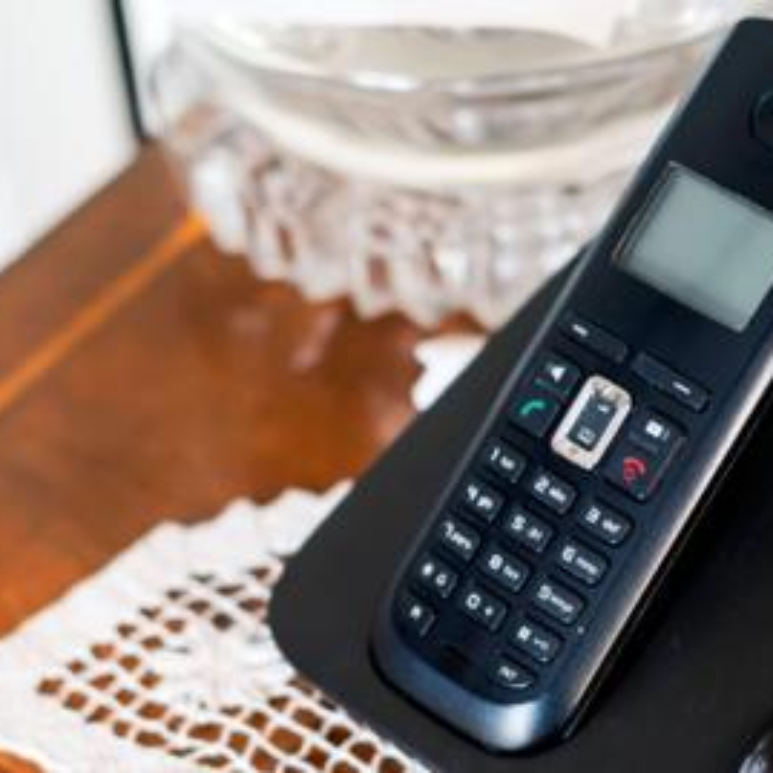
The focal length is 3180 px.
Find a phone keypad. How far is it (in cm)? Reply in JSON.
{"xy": [547, 507], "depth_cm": 60.9}
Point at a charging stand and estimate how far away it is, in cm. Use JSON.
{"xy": [725, 584], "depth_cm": 62.5}
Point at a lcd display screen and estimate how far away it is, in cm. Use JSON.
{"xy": [708, 248], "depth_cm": 60.2}
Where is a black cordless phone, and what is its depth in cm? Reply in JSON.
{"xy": [647, 383], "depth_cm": 60.2}
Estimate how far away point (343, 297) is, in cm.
74.6
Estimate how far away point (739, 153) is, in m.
0.60
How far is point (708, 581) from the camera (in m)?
0.63
